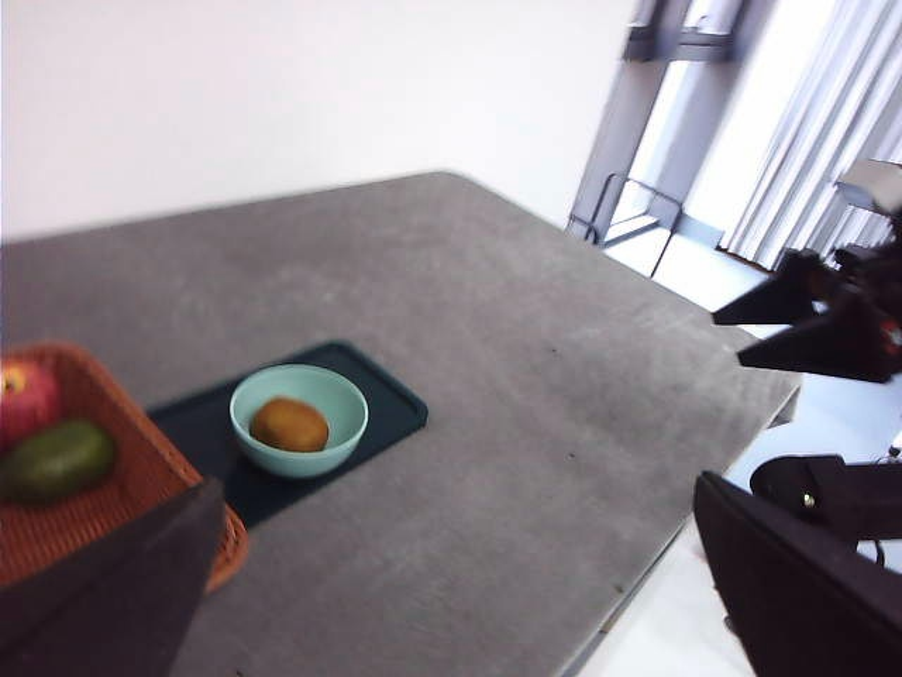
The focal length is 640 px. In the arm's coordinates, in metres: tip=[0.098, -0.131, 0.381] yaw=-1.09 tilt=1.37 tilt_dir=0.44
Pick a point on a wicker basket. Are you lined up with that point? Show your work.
Wicker basket: pixel (151, 473)
Spot straight below the gripper: below the image
Error right in the image ≈ -0.181 m
Error up in the image ≈ 0.277 m
Image right, in the arm's axes = (cos(yaw), sin(yaw)) = (cos(-1.09), sin(-1.09)) = (0.462, -0.887)
Image up, in the arm's axes = (-sin(yaw), cos(yaw)) = (0.887, 0.462)
Move = error right × image right + error up × image up = -0.181 × (0.462, -0.887) + 0.277 × (0.887, 0.462) = (0.162, 0.289) m
Target = tip + move = (0.098, -0.131) + (0.162, 0.289) = (0.260, 0.158) m
Distance to move = √(0.162² + 0.289²) = 0.331 m
Lined up (within 0.02 m)? 0.331 ≥ 0.02, so no
